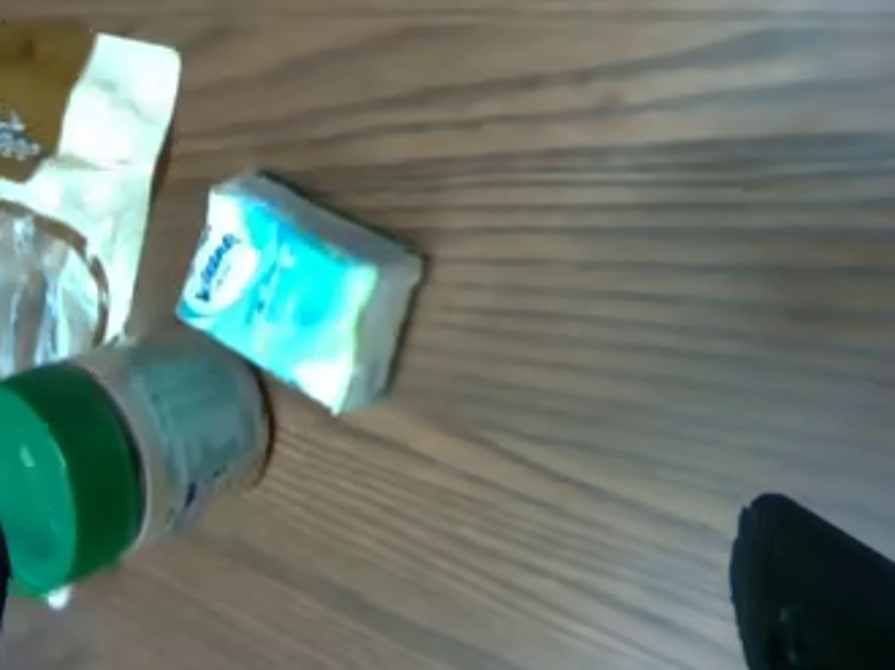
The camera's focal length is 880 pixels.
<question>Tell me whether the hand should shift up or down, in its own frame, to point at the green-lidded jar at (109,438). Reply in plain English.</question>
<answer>In the gripper's own frame, the vertical direction toward the green-lidded jar at (109,438) is down.</answer>
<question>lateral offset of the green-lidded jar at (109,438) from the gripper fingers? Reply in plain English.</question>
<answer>I need to move sideways to line up with the green-lidded jar at (109,438), and the move is 8.3 centimeters to the left.</answer>
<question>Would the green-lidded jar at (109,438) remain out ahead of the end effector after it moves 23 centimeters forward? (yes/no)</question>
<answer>No</answer>
